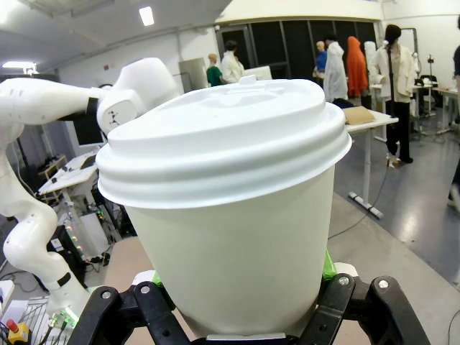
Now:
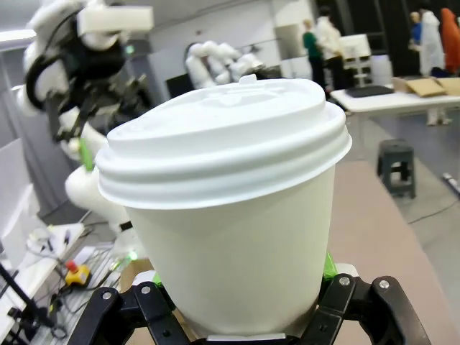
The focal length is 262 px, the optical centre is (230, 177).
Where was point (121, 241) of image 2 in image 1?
[55, 297]
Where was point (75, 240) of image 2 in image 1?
[8, 297]
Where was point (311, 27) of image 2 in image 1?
[216, 62]
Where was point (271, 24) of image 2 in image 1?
[177, 59]
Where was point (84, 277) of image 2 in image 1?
[25, 335]
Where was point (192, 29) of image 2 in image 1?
[101, 64]
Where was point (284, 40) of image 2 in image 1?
[189, 75]
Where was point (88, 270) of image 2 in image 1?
[27, 327]
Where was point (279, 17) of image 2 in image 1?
[185, 52]
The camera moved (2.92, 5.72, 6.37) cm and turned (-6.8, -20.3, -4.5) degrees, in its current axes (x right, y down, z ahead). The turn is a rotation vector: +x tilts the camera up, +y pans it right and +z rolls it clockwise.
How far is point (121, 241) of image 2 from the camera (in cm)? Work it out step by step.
Match in image 1: (55, 297)
Lens distortion: too large to triangulate
Depth: about 77.5 cm
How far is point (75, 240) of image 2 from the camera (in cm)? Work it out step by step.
Match in image 1: (8, 297)
Lens distortion: too large to triangulate
Depth: about 91.7 cm
